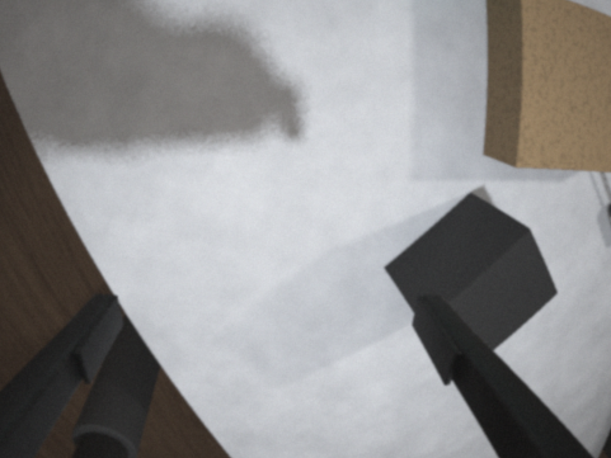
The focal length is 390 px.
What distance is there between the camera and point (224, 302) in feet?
1.161

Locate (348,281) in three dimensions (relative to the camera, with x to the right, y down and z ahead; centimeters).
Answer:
(4.1, 4.9, 36.3)

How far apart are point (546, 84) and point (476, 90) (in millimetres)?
66

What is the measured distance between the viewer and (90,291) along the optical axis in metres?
1.007

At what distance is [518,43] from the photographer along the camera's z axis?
0.255 meters

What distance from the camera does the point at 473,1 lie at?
28.3 centimetres

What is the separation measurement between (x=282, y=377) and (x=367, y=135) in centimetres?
26.1

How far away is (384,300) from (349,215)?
9.8cm

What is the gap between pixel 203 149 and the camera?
0.988ft

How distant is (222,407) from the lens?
404mm

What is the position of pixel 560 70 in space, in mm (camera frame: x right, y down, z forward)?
(216, -132, 261)

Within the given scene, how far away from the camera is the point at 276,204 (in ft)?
1.072

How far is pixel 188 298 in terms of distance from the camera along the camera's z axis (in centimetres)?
34.8

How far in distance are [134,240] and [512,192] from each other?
36.3 centimetres

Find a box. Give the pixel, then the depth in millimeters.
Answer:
(478, 269), 272 millimeters
